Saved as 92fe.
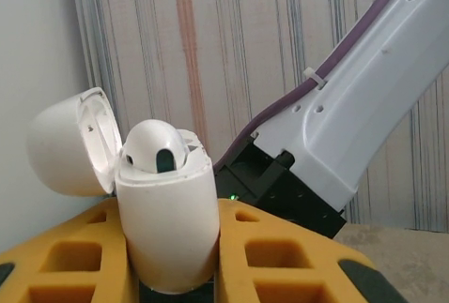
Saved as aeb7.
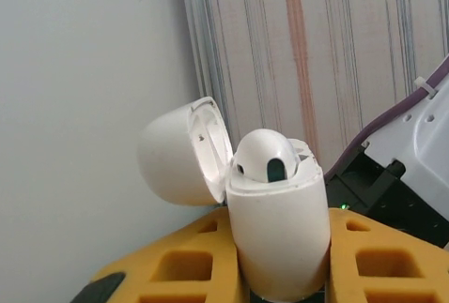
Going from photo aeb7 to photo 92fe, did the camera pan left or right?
right

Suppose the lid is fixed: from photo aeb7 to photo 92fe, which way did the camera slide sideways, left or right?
right

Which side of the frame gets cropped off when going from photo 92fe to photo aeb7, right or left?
right

